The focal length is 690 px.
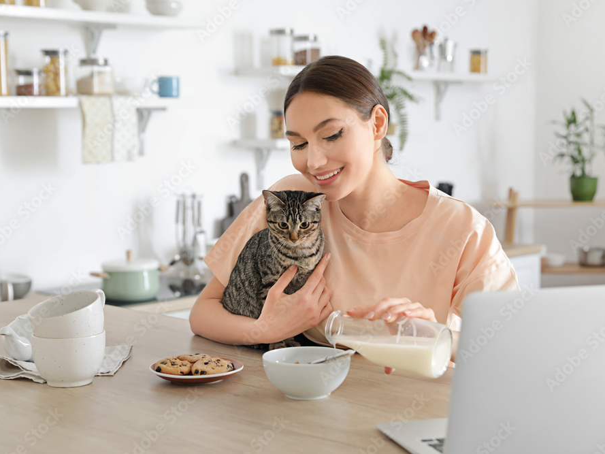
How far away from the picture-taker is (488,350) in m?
0.71

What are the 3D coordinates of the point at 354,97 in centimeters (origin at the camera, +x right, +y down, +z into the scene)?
(10, -26, 137)

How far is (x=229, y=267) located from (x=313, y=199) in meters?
0.30

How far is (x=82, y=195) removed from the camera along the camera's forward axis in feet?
9.00

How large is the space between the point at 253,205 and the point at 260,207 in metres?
0.02

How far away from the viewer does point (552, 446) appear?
2.42ft

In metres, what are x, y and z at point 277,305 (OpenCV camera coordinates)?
(-0.05, 0.15, 1.32)

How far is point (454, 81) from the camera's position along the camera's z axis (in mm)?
3873

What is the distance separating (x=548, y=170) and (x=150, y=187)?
8.88 ft

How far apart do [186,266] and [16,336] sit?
1705mm

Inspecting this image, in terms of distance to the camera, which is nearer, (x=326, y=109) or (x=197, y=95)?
(x=326, y=109)

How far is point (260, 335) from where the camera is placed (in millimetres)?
1314

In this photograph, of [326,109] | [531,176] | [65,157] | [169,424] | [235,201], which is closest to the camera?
[169,424]

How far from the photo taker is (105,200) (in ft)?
9.23

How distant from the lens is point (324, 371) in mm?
990

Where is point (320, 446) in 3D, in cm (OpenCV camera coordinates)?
(2, 27, 84)

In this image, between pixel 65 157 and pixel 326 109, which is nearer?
pixel 326 109

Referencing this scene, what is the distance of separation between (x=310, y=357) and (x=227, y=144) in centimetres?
221

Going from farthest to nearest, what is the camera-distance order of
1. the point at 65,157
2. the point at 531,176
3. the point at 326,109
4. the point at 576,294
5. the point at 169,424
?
the point at 531,176 > the point at 65,157 > the point at 326,109 > the point at 169,424 > the point at 576,294

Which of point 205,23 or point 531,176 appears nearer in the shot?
point 205,23

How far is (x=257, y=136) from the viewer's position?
10.6ft

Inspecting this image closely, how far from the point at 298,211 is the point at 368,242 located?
19cm

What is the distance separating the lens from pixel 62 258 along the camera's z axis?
272 centimetres
